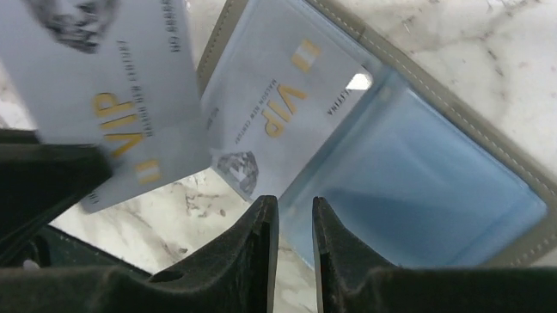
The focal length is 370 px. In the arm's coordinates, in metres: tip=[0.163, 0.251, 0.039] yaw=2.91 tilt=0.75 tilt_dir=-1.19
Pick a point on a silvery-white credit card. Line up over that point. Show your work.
Silvery-white credit card: pixel (288, 85)
Spot straight below the gripper: (318, 187)
Error right in the picture ≈ -0.013 m
Error up in the picture ≈ 0.044 m
Picture right, in the arm's axes = (cos(yaw), sin(yaw)) = (cos(2.91), sin(2.91)) = (-0.973, 0.230)
Picture up, in the arm's axes = (-sin(yaw), cos(yaw)) = (-0.230, -0.973)
Move = error right · picture right + error up · picture up = -0.013 · (-0.973, 0.230) + 0.044 · (-0.230, -0.973) = (0.003, -0.046) m
Target = tip + move = (0.163, 0.251) + (0.003, -0.046) = (0.166, 0.205) m
Distance to move = √(0.003² + (-0.046)²) = 0.046 m
Lined up to begin with (within 0.02 m)? 0.046 ≥ 0.02, so no
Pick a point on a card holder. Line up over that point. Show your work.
Card holder: pixel (432, 187)
Spot straight below the gripper: (318, 187)
Error right in the picture ≈ 0.049 m
Error up in the picture ≈ 0.009 m
Picture right, in the arm's axes = (cos(yaw), sin(yaw)) = (cos(2.91), sin(2.91)) = (-0.973, 0.230)
Picture up, in the arm's axes = (-sin(yaw), cos(yaw)) = (-0.230, -0.973)
Move = error right · picture right + error up · picture up = 0.049 · (-0.973, 0.230) + 0.009 · (-0.230, -0.973) = (-0.050, 0.003) m
Target = tip + move = (0.163, 0.251) + (-0.050, 0.003) = (0.113, 0.254) m
Distance to move = √((-0.050)² + 0.003²) = 0.050 m
Lined up to begin with (within 0.02 m)? 0.050 ≥ 0.02, so no
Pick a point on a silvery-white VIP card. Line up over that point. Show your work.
Silvery-white VIP card: pixel (86, 32)
Spot straight below the gripper: (318, 187)
Error right in the picture ≈ -0.040 m
Error up in the picture ≈ 0.066 m
Picture right, in the arm's axes = (cos(yaw), sin(yaw)) = (cos(2.91), sin(2.91)) = (-0.973, 0.230)
Picture up, in the arm's axes = (-sin(yaw), cos(yaw)) = (-0.230, -0.973)
Move = error right · picture right + error up · picture up = -0.040 · (-0.973, 0.230) + 0.066 · (-0.230, -0.973) = (0.024, -0.073) m
Target = tip + move = (0.163, 0.251) + (0.024, -0.073) = (0.187, 0.178) m
Distance to move = √(0.024² + (-0.073)²) = 0.077 m
Lined up to begin with (within 0.02 m)? 0.077 ≥ 0.02, so no
